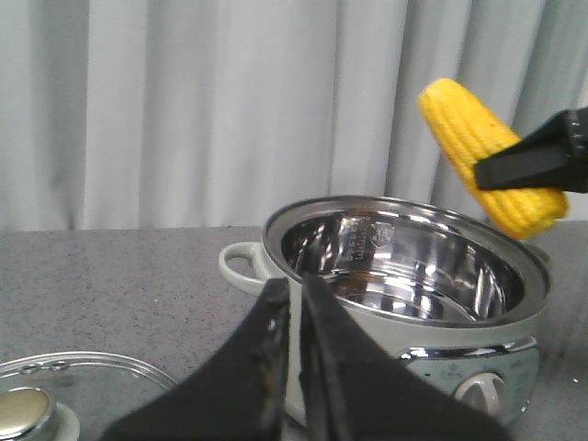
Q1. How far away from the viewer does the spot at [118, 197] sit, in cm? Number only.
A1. 66.9

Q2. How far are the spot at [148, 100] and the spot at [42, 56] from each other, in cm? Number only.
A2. 13.5

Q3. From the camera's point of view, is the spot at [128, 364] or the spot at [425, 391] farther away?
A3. spot at [128, 364]

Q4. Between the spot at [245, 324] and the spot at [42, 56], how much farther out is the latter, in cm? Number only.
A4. 49.3

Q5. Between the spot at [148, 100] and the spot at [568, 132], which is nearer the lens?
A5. spot at [568, 132]

